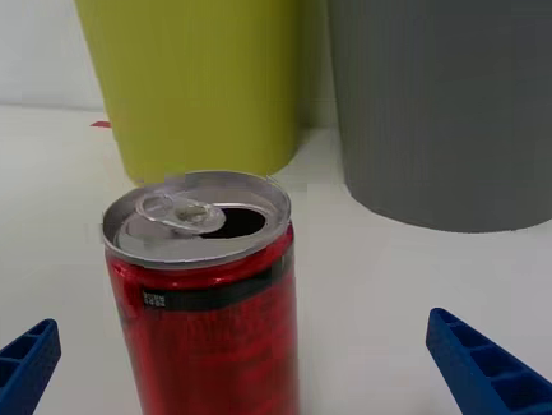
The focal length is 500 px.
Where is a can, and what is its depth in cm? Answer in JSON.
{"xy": [204, 345], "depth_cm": 12.7}
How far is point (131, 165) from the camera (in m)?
0.415
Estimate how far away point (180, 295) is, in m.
0.121
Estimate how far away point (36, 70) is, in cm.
66.2
